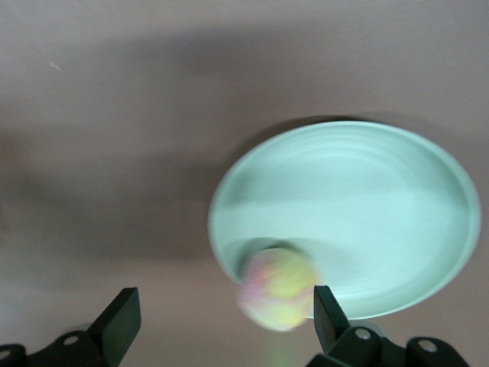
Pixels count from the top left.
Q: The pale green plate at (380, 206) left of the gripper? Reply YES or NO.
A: NO.
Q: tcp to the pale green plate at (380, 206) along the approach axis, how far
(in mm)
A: The pale green plate at (380, 206): 103 mm.
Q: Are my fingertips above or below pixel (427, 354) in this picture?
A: The fingertips appear above pixel (427, 354) in the picture.
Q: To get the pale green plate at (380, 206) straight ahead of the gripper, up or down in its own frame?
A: You'd move up.
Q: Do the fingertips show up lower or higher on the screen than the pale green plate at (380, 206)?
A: The fingertips are lower in the photo.
